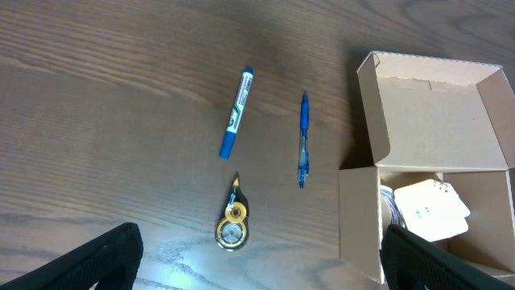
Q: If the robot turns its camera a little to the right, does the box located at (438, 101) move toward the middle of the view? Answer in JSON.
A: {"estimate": "yes"}
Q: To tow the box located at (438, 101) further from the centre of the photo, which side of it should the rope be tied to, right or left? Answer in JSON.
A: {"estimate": "right"}
